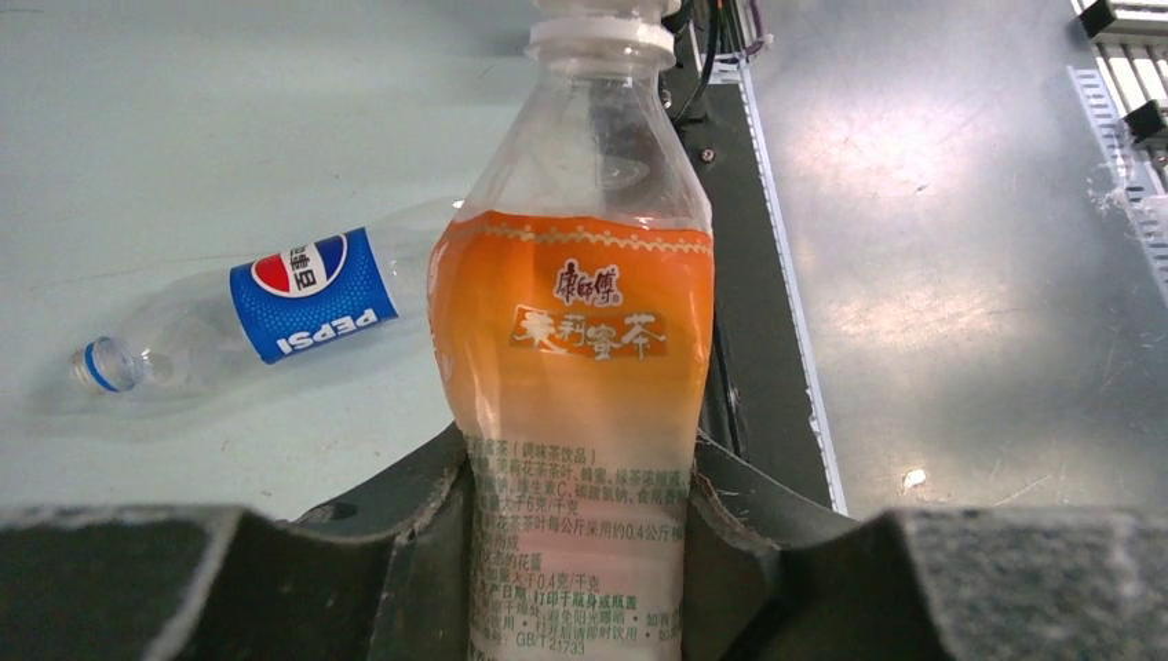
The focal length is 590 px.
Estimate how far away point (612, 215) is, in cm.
9.7
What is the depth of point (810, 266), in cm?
44.2
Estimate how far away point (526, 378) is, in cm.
9.1
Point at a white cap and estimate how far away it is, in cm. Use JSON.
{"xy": [606, 28], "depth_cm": 11.1}
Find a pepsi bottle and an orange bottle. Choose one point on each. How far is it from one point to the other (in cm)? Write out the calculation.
Pepsi bottle: pixel (334, 296), depth ≈ 32.2 cm
Orange bottle: pixel (573, 258), depth ≈ 9.3 cm
Offset across the image ≈ 13.6 cm
Depth offset = 32.2 − 9.3 = 22.9 cm
Straight-line distance = √(offset across the image² + depth offset²) = √(13.6² + 22.9²) = 26.6 cm
